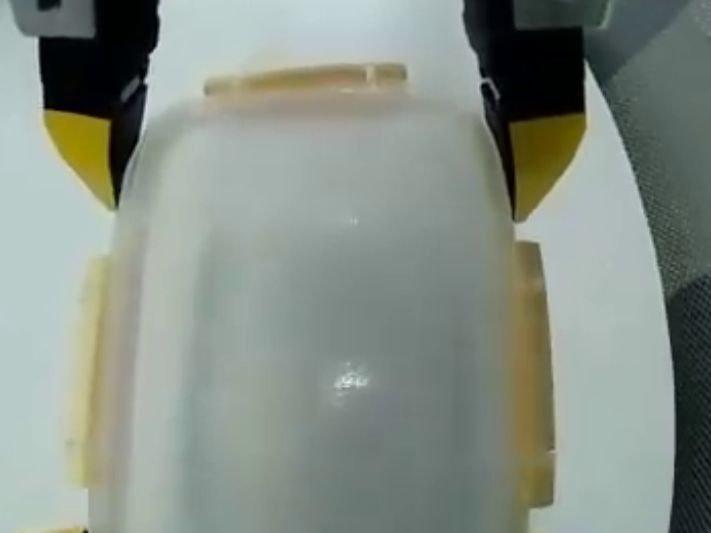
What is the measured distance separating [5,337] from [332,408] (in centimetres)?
18.5

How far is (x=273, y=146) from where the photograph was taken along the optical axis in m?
0.16

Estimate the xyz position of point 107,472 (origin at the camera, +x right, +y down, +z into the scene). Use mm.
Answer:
(-82, 66, 115)

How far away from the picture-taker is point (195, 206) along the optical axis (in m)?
0.15

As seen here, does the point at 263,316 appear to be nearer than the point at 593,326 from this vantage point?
Yes

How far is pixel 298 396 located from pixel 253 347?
0.073ft

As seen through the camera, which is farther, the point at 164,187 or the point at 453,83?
the point at 453,83

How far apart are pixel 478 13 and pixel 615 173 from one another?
16.2cm

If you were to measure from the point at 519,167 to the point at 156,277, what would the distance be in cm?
12.3

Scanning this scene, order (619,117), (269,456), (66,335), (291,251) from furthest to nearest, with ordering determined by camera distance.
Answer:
(619,117) > (66,335) > (291,251) > (269,456)

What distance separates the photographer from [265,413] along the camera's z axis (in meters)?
0.13

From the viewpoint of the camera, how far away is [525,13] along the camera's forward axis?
7.3cm

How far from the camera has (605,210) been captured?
187 mm

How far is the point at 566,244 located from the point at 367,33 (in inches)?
6.34

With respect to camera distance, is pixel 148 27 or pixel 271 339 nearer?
pixel 148 27

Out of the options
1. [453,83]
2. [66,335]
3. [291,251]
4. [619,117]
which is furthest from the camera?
[619,117]

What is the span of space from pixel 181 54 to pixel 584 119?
238mm

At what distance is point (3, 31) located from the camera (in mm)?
299

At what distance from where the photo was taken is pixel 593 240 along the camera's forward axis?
181 mm

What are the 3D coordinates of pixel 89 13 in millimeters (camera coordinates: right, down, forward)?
(-55, -59, 70)

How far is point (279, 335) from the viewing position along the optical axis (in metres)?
0.14

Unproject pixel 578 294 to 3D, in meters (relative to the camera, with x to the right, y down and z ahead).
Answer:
(0.098, 0.009, 0.172)

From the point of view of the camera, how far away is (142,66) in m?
0.10
